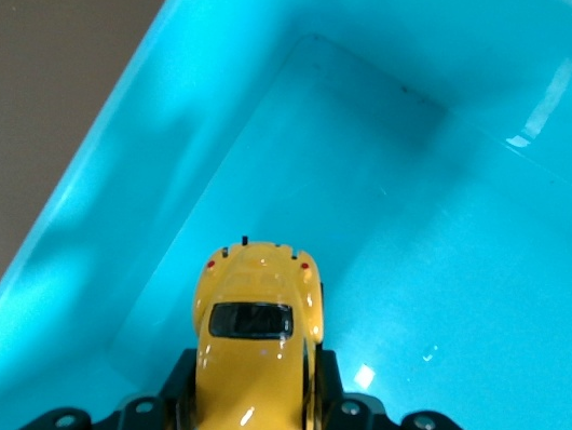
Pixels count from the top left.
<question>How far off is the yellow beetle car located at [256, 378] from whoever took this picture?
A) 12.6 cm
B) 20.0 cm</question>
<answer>A</answer>
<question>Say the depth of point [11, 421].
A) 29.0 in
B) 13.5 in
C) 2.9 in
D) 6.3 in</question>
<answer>D</answer>
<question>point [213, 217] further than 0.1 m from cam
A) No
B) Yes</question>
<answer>B</answer>
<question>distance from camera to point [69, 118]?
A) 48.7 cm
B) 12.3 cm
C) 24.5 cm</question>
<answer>C</answer>
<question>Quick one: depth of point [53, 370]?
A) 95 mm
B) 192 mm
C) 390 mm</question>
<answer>B</answer>
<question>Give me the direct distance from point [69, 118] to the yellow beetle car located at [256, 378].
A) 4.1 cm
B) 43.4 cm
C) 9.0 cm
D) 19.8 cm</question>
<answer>D</answer>
